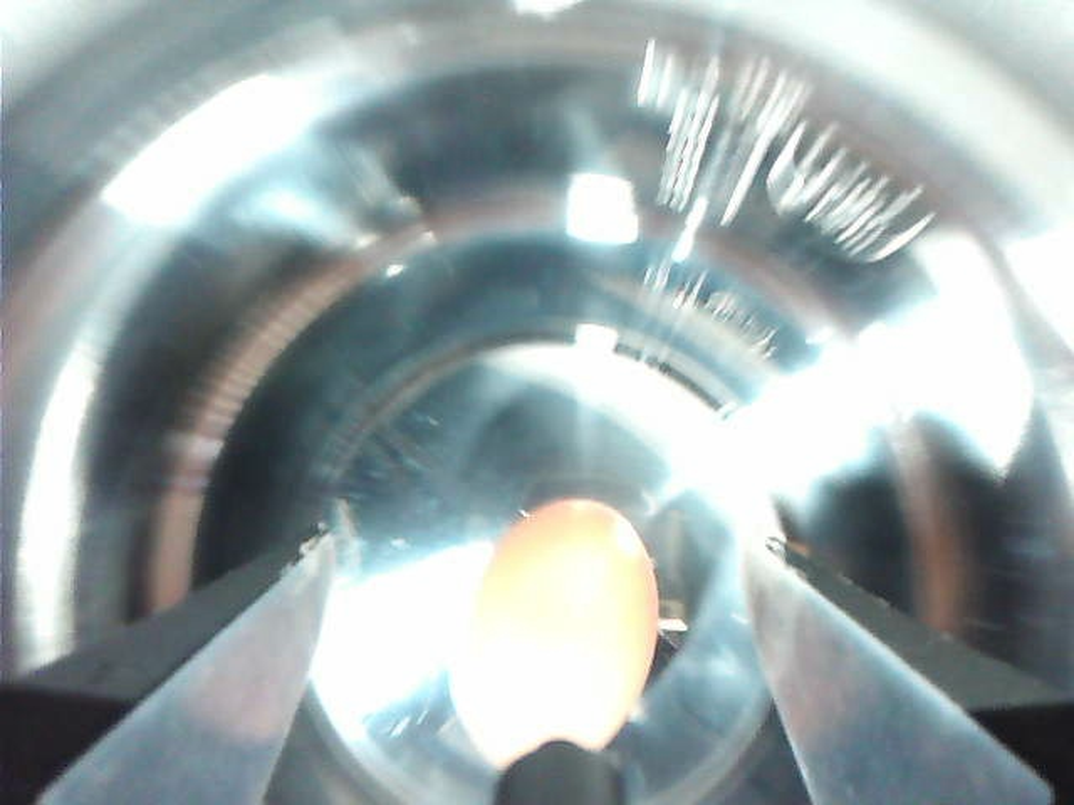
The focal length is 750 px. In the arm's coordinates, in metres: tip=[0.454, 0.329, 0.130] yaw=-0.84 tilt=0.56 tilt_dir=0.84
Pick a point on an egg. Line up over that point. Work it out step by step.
Egg: pixel (554, 658)
Going straight down, the gripper lands at: (564, 544)
Gap right in the image ≈ -0.003 m
Gap up in the image ≈ -0.028 m
Image right, in the arm's axes = (cos(yaw), sin(yaw)) = (cos(-0.84), sin(-0.84)) = (0.667, -0.745)
Image up, in the arm's axes = (-sin(yaw), cos(yaw)) = (0.745, 0.667)
Move = gap right × image right + gap up × image up = -0.003 × (0.667, -0.745) + (-0.028) × (0.745, 0.667) = (-0.023, -0.016) m
Goal = tip + move = (0.454, 0.329) + (-0.023, -0.016) = (0.431, 0.313) m
Length of the move = √((-0.023)² + (-0.016)²) = 0.028 m
Lined up already (within 0.02 m)? 0.028 ≥ 0.02, so no
